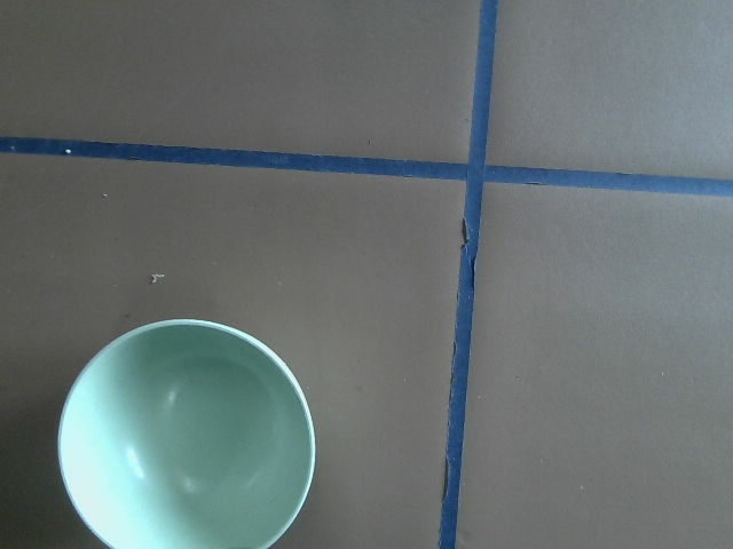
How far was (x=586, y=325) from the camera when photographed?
324 mm

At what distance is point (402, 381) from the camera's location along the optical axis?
1.075ft

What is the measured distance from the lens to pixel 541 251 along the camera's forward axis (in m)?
0.322

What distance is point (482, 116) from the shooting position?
1.045ft

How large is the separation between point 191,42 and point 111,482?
0.261m

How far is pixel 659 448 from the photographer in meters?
0.328

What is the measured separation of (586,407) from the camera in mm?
327

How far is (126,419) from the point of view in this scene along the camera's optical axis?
0.310 m

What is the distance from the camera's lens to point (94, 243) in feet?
1.068

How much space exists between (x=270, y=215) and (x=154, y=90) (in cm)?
10.3

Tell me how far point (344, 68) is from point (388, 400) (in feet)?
0.672

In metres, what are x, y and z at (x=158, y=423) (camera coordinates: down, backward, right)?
(0.091, -0.320, -0.126)

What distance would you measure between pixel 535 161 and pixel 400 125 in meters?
0.084

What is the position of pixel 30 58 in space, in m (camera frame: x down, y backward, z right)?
(-0.130, -0.320, -0.205)

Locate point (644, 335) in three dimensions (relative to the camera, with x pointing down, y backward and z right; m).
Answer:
(0.039, -0.324, 0.169)

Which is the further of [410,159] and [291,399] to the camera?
[410,159]

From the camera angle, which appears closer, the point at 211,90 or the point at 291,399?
the point at 291,399

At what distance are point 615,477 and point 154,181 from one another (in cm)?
33.8

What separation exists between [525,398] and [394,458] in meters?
0.089

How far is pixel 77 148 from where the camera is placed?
0.322m
